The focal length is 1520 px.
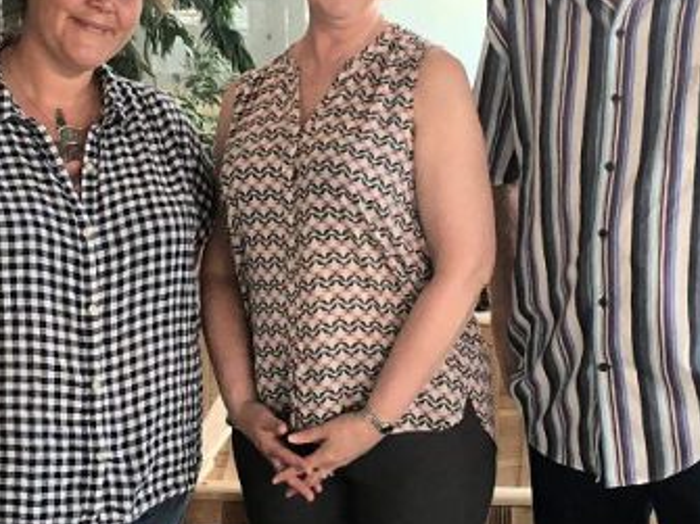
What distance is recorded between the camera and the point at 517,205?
196 centimetres

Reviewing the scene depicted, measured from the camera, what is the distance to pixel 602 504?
193 centimetres

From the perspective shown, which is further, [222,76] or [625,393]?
[222,76]

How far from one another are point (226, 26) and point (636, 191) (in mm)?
4504

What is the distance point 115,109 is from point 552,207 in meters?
0.54

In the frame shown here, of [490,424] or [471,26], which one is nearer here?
[490,424]

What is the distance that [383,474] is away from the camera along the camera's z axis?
181cm

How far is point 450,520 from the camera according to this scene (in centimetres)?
182

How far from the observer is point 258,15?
657 cm

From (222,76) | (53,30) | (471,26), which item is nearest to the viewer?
(53,30)

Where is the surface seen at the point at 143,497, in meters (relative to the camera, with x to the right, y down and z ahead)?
(-0.24, 0.27, 1.76)

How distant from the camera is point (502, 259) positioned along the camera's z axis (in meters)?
2.07

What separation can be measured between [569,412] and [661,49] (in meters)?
0.46

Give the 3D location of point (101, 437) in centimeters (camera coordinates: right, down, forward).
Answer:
(-28, 20, 170)

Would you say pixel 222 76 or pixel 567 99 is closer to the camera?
pixel 567 99

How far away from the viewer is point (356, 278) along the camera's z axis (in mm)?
1788

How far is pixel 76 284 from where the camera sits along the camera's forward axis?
1670 mm

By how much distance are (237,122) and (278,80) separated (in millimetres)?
73

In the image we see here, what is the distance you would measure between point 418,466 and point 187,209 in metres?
0.41

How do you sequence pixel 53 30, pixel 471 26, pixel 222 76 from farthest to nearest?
pixel 222 76
pixel 471 26
pixel 53 30

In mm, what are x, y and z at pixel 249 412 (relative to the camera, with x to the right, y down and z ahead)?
(-123, 185, 1863)

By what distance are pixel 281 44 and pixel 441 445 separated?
476 centimetres

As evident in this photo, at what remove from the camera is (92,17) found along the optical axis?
171 cm
